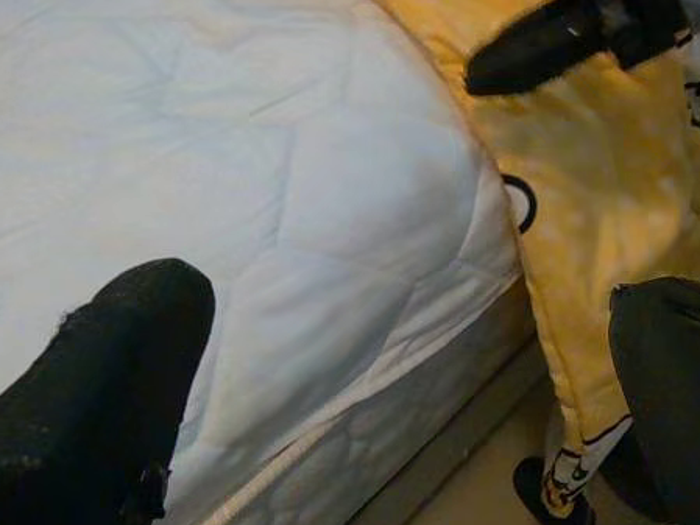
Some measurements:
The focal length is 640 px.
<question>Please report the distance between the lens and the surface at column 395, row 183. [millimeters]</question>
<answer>I'd estimate 378 mm.</answer>
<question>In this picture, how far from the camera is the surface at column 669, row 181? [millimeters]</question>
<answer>Somewhere near 432 mm.</answer>
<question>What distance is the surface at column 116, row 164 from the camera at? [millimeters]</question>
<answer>It's roughly 382 mm from the lens.</answer>
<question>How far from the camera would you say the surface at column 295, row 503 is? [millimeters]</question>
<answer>Somewhere near 415 mm.</answer>
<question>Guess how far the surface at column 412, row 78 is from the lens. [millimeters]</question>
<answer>It's about 405 mm away.</answer>
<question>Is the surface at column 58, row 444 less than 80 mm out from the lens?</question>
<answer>Yep</answer>
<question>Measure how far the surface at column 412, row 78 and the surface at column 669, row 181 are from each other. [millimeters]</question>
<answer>~192 mm</answer>
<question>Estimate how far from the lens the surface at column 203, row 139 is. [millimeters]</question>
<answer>387 mm, roughly.</answer>
